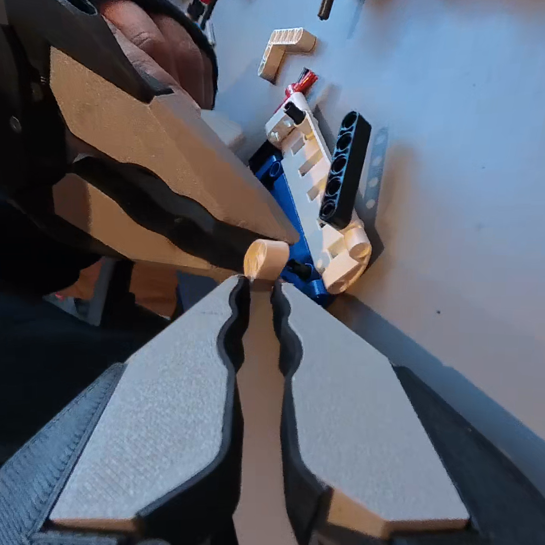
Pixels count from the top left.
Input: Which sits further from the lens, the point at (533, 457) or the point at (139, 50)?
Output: the point at (139, 50)
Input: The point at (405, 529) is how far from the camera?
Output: roughly 5.9 centimeters
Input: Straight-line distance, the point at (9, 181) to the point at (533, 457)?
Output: roughly 20.8 centimeters
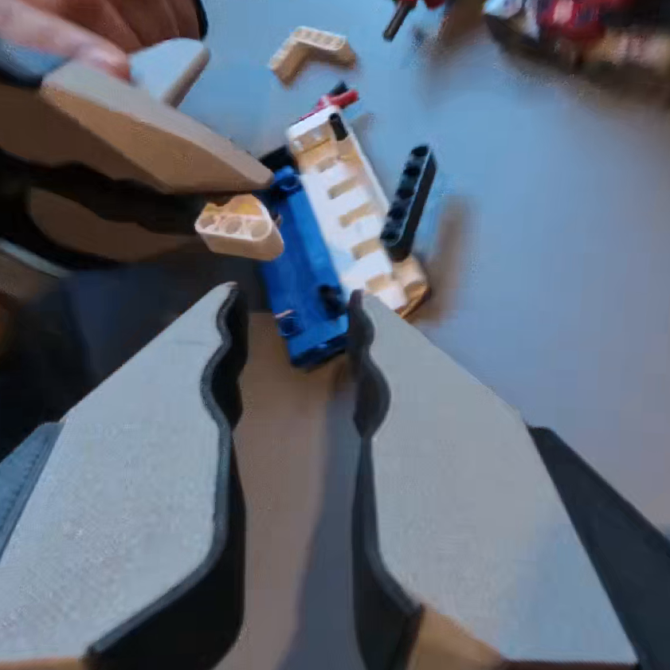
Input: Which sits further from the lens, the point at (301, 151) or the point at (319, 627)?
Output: the point at (301, 151)
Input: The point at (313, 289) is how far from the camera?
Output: roughly 21.0 centimeters
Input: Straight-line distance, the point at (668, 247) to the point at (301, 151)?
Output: roughly 13.6 centimeters
